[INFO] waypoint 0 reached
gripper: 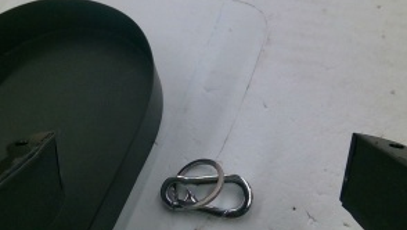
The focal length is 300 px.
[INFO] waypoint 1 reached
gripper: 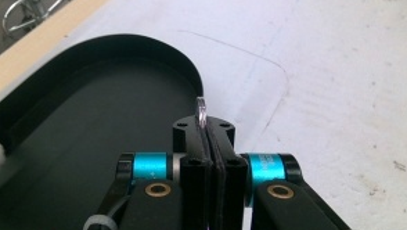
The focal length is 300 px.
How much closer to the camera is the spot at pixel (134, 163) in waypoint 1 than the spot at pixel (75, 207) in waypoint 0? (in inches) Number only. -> 3.1
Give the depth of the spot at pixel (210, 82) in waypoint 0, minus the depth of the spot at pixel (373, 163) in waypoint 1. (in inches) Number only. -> -1.7
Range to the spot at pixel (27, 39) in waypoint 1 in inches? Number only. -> 14.1
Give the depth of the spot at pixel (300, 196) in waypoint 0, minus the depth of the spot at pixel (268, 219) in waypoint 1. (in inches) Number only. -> 3.9
